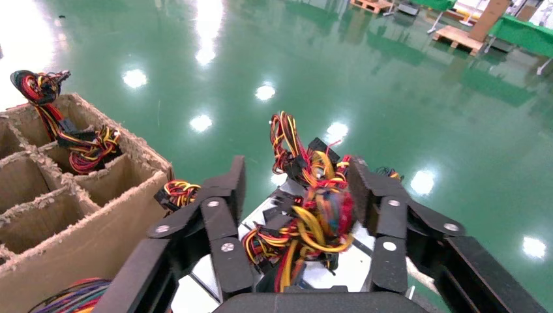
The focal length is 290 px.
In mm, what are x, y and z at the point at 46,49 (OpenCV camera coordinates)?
(-1940, -918, 2355)

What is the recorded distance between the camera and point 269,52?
337.0 centimetres

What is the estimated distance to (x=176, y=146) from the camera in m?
1.943

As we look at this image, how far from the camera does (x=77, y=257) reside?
0.341 meters

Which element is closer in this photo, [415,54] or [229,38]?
[229,38]

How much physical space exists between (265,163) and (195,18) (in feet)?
8.297

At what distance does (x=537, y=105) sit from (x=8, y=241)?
5822 millimetres

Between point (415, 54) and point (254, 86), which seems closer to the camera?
point (254, 86)

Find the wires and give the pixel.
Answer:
(319, 212)

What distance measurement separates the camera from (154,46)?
2813 mm

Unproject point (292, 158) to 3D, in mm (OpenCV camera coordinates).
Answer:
(22, -2, 456)

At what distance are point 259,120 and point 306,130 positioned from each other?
0.404 metres

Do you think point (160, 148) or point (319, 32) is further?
point (319, 32)

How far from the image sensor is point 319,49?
3.828 meters

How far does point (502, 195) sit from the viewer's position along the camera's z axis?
96.33 inches

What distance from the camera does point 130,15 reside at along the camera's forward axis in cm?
315.9

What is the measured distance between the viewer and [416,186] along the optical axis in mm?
2253

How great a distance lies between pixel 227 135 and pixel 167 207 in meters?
1.841
